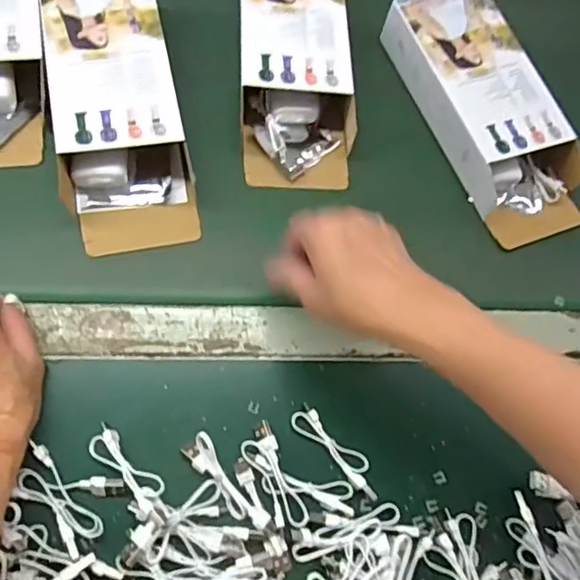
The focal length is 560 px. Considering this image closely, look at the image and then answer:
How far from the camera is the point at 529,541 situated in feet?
1.330

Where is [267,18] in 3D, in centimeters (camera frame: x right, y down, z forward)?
(-2.0, -24.1, 48.6)

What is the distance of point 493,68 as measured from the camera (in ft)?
1.682

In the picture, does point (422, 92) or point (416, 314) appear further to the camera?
point (422, 92)

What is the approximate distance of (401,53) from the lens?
540 mm

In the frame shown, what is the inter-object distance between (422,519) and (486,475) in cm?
5.9

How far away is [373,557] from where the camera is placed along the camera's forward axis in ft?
1.268

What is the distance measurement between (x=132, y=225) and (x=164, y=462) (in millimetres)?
189

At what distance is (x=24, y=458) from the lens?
0.363m

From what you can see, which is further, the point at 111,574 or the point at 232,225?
the point at 232,225

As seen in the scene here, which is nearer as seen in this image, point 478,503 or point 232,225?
point 478,503

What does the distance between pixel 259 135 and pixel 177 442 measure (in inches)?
10.80

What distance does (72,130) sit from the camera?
1.368 ft

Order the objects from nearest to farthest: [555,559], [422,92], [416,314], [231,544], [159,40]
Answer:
[416,314], [231,544], [555,559], [159,40], [422,92]

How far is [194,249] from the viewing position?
45.6cm

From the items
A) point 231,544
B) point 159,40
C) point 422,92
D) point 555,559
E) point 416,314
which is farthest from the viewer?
point 422,92

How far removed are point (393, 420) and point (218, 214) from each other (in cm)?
21.7

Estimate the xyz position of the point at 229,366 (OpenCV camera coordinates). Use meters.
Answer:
(-0.046, 0.057, 0.420)

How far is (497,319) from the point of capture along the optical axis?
491mm

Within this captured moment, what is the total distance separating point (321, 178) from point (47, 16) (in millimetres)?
267

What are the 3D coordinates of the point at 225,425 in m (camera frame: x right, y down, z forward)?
(-0.047, 0.097, 0.405)

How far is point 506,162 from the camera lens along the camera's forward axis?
1.666ft

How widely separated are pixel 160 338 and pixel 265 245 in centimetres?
11.3
